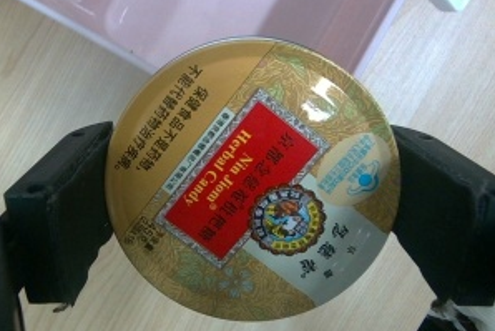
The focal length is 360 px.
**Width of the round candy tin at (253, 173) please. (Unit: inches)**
Around 2.6 in.

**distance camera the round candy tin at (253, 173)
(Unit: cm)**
Around 8.1 cm.

